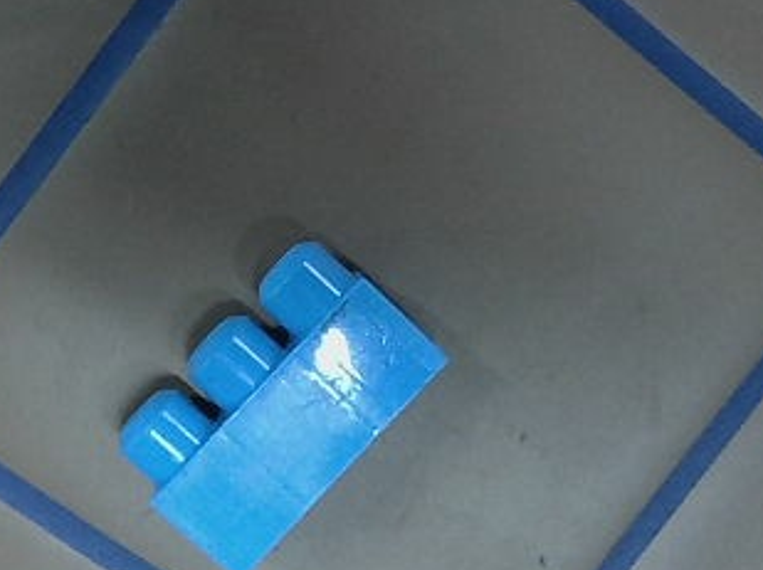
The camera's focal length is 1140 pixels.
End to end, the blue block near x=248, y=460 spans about 94 millimetres.
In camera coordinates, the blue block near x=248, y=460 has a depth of 350 millimetres.
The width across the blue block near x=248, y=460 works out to 58 millimetres.
